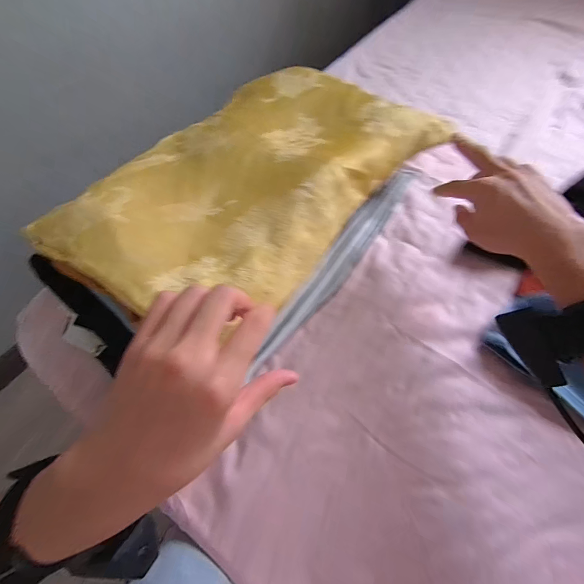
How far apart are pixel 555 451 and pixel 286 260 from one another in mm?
360

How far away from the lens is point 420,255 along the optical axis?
41.8 centimetres

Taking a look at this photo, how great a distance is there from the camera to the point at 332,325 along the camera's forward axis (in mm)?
363

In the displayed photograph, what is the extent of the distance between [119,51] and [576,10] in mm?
1360

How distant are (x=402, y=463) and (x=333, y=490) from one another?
0.078 m

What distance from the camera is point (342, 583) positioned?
0.851 feet

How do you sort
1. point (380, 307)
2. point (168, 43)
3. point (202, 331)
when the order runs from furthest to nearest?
1. point (168, 43)
2. point (380, 307)
3. point (202, 331)

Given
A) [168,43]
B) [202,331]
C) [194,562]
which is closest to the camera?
[202,331]

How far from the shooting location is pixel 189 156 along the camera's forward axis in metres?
0.366

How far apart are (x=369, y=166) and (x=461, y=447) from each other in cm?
33.9

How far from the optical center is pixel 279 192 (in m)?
0.330

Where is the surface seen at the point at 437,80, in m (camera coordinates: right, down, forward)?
(0.338, -0.492, 0.655)

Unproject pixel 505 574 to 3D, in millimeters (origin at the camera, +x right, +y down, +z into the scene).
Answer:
(199, 263, 262)

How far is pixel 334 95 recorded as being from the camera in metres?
0.432

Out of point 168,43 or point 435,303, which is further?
point 168,43

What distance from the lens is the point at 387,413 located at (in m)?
0.321

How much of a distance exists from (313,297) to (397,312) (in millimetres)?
113

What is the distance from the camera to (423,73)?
66.2 cm

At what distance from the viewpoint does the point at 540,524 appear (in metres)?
0.280

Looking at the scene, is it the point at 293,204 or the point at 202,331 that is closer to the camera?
the point at 202,331

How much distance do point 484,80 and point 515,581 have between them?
0.900 m

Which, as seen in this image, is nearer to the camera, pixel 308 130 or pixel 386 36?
pixel 308 130

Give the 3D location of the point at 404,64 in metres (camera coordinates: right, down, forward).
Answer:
(0.269, -0.543, 0.671)
